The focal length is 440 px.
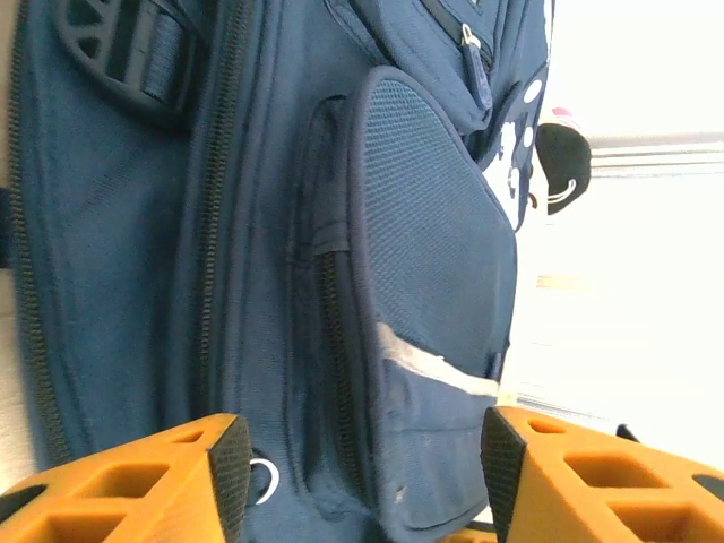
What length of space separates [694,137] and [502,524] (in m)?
0.932

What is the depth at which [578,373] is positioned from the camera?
755mm

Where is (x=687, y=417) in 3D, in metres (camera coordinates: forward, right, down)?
(0.684, 0.513, 0.228)

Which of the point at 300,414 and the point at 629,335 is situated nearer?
the point at 300,414

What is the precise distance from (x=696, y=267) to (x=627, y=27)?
40.1 centimetres

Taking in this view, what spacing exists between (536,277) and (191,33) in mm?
745

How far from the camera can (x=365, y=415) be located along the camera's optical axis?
0.140m

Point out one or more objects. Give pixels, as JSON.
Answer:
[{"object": "small metal ring", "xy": [267, 477]}]

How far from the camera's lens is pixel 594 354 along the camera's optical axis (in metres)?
0.755

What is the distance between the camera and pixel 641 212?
796 mm

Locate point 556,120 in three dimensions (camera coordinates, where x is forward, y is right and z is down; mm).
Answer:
(595, 267, -204)

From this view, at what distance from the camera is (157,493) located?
0.202ft

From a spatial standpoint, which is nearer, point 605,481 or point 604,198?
point 605,481

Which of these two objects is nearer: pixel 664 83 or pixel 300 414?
pixel 300 414

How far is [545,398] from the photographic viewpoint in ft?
2.510

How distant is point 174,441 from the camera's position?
3.06 inches

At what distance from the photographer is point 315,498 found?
0.523 ft
